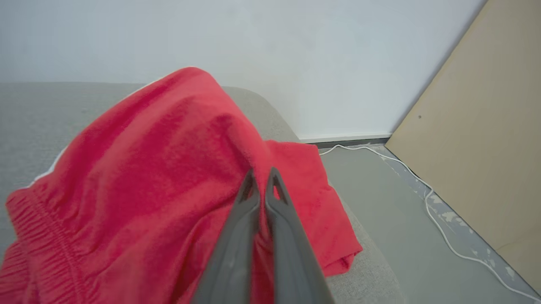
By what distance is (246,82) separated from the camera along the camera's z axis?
1.934ft

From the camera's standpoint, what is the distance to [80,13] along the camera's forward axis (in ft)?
1.18

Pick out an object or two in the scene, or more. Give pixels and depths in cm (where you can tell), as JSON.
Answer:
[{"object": "grey floor", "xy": [392, 202]}, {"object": "red garment", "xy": [161, 169], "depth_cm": 12.8}, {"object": "leaning beige board", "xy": [486, 147]}, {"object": "white cable", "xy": [439, 228]}]

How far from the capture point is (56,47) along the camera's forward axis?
0.38 metres

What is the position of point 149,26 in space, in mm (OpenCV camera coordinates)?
(-250, -258, 419)

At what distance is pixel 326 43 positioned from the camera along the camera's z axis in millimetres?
596

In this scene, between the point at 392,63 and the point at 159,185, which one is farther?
the point at 392,63

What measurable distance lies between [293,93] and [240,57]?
0.22m

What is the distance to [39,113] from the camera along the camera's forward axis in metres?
0.19

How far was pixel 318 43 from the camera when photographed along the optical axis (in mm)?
586

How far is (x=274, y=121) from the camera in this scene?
321 mm

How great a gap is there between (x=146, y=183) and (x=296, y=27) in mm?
548

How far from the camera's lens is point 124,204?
0.13m

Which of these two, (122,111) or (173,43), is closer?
(122,111)

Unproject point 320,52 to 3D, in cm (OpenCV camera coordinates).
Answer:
(15.1, -29.2, 60.9)

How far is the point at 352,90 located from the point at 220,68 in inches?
19.54

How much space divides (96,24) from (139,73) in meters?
0.12

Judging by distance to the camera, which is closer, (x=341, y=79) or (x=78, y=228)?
(x=78, y=228)
